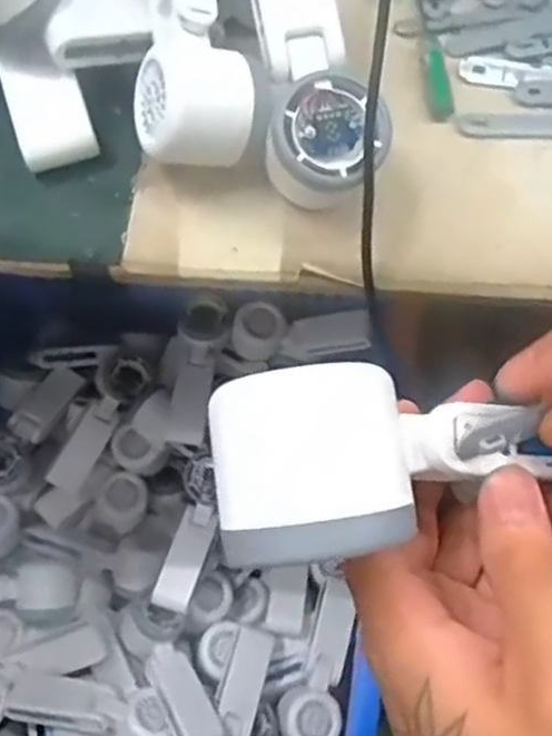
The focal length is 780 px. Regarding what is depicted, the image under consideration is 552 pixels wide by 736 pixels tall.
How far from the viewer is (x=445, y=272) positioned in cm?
39.8

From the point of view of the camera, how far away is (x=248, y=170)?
1.358ft

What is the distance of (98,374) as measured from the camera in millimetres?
903

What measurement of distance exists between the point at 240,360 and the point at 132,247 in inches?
18.53

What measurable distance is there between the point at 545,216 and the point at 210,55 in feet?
0.633

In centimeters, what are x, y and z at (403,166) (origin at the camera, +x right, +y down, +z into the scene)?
(6.9, -10.9, 41.5)

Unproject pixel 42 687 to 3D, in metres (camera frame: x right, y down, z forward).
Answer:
(-0.221, 0.302, 0.768)

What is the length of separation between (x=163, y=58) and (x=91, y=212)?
0.288 ft

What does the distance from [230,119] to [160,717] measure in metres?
0.576

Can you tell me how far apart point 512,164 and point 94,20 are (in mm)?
235

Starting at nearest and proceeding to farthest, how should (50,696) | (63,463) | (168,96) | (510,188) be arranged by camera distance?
1. (168,96)
2. (510,188)
3. (50,696)
4. (63,463)

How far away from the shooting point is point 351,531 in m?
0.213

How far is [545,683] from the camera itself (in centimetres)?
22.6

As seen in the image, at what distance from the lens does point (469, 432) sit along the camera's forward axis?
9.34 inches

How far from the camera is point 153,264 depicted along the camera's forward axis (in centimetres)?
39.7

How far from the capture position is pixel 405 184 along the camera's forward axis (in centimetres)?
41.3

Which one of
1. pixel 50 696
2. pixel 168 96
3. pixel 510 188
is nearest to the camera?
pixel 168 96

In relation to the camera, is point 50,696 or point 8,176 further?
point 50,696

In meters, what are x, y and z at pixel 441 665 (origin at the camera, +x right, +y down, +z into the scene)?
(0.049, 0.087, 0.235)

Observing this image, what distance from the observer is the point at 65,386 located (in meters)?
0.905

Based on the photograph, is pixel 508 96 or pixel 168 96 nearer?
pixel 168 96

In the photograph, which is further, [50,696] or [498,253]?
[50,696]

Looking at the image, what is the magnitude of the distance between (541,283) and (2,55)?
0.306 metres
